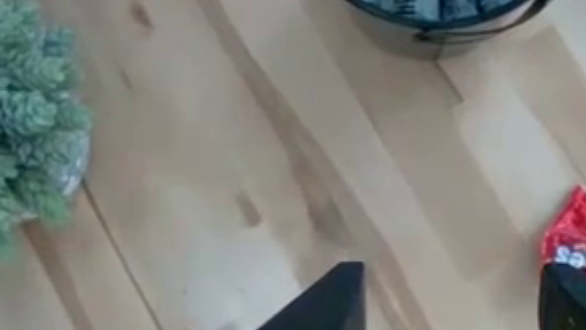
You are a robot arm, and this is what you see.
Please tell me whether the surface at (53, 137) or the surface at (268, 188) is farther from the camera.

The surface at (268, 188)

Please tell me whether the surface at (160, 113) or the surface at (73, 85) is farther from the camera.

The surface at (160, 113)

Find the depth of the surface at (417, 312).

38.7cm

